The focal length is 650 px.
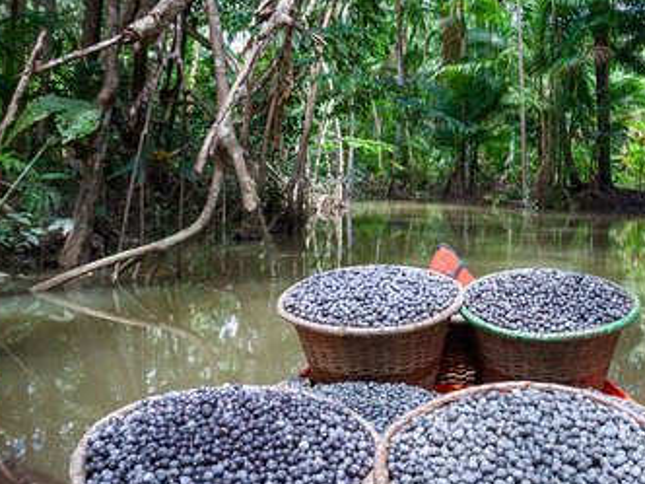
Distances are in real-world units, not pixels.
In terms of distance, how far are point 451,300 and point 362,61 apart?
391 cm

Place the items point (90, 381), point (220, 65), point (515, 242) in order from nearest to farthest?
point (90, 381), point (220, 65), point (515, 242)

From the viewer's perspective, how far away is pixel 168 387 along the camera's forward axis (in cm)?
388

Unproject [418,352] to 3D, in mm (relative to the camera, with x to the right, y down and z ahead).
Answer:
(383, 437, 2511)

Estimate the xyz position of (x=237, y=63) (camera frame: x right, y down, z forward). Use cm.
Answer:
(-65, -152, 606)

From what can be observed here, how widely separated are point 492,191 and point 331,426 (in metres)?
18.6

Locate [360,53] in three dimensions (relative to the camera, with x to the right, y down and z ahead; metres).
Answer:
(0.40, -1.71, 6.16)

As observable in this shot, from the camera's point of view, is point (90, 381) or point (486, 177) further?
point (486, 177)

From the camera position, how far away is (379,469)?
149 centimetres

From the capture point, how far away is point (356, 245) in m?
9.18

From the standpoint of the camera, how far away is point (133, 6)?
6.23 metres

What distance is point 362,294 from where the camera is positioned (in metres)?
2.64

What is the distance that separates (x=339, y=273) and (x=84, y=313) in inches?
132

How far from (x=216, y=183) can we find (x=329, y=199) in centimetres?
245

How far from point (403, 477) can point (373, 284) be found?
1339mm

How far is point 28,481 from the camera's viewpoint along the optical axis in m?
2.83

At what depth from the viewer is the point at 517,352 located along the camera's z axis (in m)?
2.40

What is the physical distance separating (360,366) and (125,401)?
173 cm

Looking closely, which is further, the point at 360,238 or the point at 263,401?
the point at 360,238

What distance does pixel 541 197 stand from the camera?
1551cm

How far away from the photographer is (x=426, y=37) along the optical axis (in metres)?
18.6

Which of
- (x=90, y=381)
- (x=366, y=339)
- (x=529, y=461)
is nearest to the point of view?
(x=529, y=461)

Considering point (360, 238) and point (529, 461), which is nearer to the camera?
point (529, 461)
